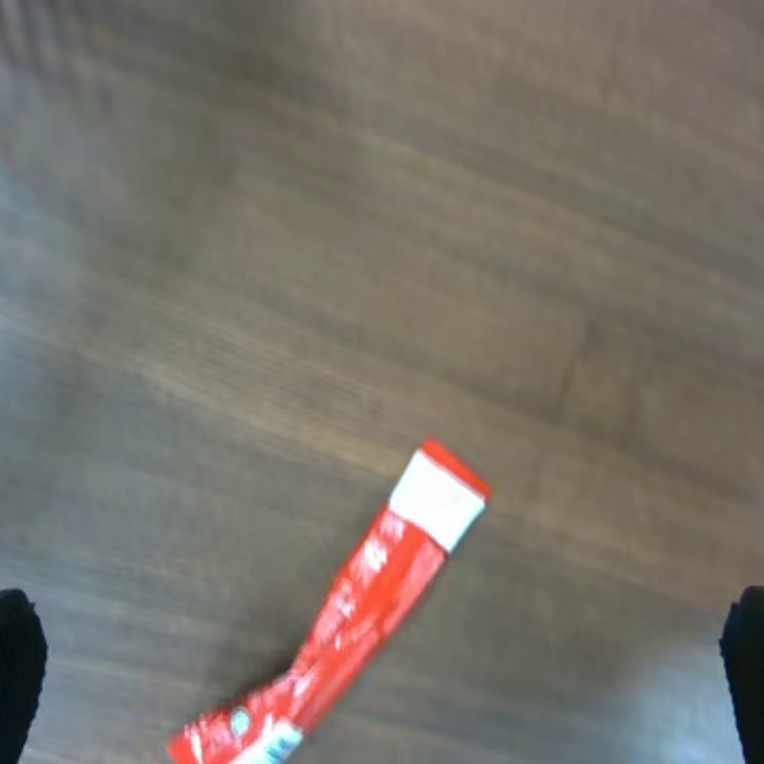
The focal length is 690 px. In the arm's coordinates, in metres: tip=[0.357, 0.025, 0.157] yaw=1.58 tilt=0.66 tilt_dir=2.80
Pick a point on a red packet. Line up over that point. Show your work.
Red packet: at (251, 733)
Spot straight below the gripper: (266, 541)
Offset right in the picture: about -0.004 m
Offset up in the picture: about -0.066 m
Picture right, in the arm's axes = (cos(yaw), sin(yaw)) = (cos(1.58), sin(1.58)) = (-0.009, 1.000)
Picture up, in the arm's axes = (-sin(yaw), cos(yaw)) = (-1.000, -0.009)
Move = offset right * picture right + offset up * picture up = -0.004 * (-0.009, 1.000) + (-0.066) * (-1.000, -0.009) = (0.066, -0.003) m
Goal = tip + move = (0.357, 0.025) + (0.066, -0.003) = (0.423, 0.022) m
Distance to move = sqrt(0.066^2 + (-0.003)^2) = 0.066 m
Lined up before moving (within 0.02 m)? 0.066 >= 0.02, so no
